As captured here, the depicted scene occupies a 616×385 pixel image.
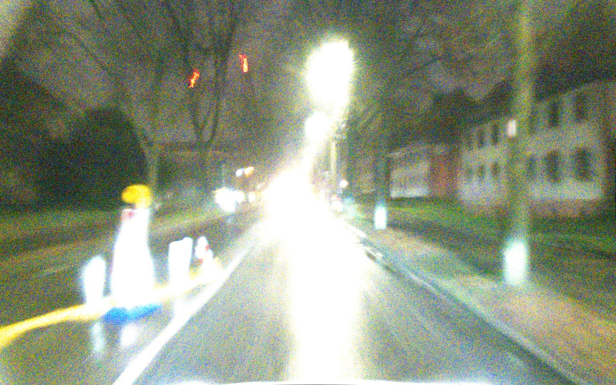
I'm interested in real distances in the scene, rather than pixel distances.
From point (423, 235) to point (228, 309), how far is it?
915cm

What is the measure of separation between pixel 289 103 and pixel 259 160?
93.0 feet

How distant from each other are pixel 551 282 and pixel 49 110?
1069 inches

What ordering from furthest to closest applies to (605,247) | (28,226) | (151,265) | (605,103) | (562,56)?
(605,103) > (28,226) > (605,247) > (562,56) > (151,265)

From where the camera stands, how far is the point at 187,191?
6.57 meters

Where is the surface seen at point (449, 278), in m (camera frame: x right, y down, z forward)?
(2.17, 1.36, 8.25)

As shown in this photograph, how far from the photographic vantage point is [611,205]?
24973 mm

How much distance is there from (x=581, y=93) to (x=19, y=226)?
2755 cm

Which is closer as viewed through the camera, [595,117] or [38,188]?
[595,117]

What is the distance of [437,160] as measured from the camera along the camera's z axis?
56699mm

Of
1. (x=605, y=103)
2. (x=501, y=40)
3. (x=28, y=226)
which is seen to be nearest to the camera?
(x=501, y=40)

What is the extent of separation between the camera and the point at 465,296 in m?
7.14

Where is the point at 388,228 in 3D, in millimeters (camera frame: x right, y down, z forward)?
(2545, 1262, 17402)

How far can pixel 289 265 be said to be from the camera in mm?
10286

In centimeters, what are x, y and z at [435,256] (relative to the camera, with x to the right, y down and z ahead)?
(261, 137, 1104)

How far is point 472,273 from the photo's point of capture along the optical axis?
8.32 metres

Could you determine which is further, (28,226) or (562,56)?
(28,226)

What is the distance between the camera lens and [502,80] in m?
7.53

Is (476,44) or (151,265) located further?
(476,44)

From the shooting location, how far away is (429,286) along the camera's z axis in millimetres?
8231

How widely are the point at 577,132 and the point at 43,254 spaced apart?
27.2 meters

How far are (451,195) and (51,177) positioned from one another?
109ft

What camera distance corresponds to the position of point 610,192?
25.5 m
